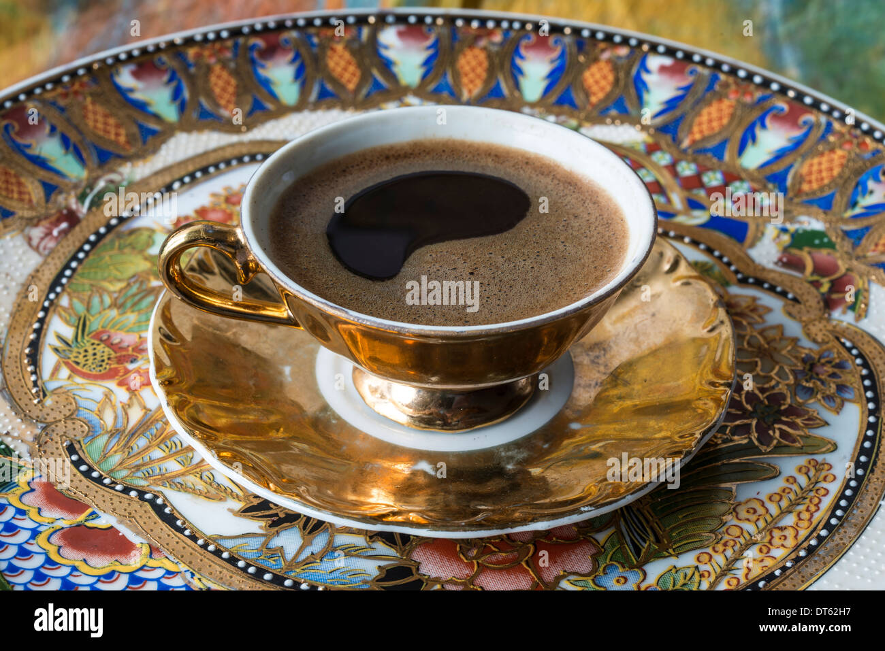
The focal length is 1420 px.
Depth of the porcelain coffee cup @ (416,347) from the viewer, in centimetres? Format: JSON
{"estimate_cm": 25.4}

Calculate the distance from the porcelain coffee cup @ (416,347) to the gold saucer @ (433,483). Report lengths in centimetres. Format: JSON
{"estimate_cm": 2.9}

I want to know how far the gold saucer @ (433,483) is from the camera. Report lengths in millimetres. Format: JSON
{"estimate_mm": 266}

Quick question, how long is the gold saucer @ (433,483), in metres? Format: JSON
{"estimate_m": 0.108}

